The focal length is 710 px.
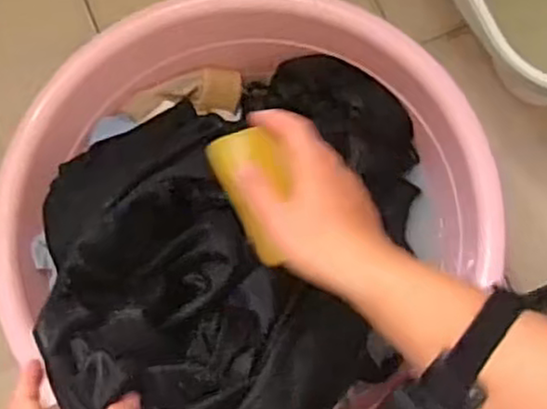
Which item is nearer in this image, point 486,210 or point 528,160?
point 486,210

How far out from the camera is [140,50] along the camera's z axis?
25.07 inches

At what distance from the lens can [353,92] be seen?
65.2 cm

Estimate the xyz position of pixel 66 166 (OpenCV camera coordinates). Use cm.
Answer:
(-16.9, -3.0, 61.5)

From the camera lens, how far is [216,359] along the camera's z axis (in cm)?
48.5

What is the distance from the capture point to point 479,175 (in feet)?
1.910

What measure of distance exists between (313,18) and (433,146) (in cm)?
15.5

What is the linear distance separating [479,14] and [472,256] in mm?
225

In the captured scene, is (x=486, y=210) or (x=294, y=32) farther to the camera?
(x=294, y=32)

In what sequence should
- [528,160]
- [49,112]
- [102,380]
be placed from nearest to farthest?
[102,380], [49,112], [528,160]

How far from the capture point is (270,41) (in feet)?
2.129

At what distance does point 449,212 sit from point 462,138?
8.1 cm

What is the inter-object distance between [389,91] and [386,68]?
25mm

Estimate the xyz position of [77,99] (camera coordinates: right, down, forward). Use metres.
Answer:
(-0.162, -0.087, 0.627)

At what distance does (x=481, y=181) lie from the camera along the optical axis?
58.2 cm

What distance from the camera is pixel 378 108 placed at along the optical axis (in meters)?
0.649

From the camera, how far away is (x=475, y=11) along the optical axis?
650mm

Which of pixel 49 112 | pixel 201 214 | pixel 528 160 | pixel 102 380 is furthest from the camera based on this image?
pixel 528 160

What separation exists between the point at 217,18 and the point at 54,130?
0.549ft

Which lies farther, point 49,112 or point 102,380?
point 49,112

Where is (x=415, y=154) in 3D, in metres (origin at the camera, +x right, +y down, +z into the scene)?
(0.136, -0.048, 0.674)

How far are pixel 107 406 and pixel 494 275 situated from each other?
317 millimetres

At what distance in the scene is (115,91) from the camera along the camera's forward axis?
651 mm
